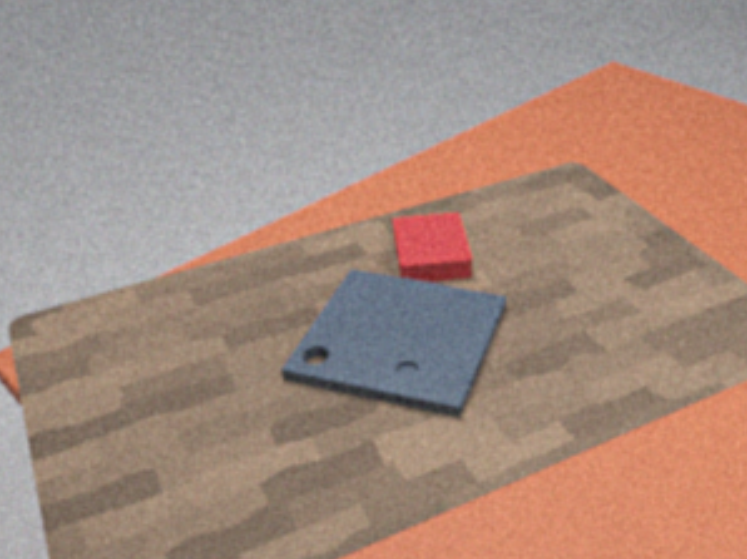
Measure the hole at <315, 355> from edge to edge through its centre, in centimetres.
2.6cm
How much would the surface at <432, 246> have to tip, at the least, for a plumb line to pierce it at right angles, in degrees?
0 degrees
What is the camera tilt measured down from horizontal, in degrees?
36 degrees
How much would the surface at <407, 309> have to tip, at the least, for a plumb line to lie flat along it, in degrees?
90 degrees
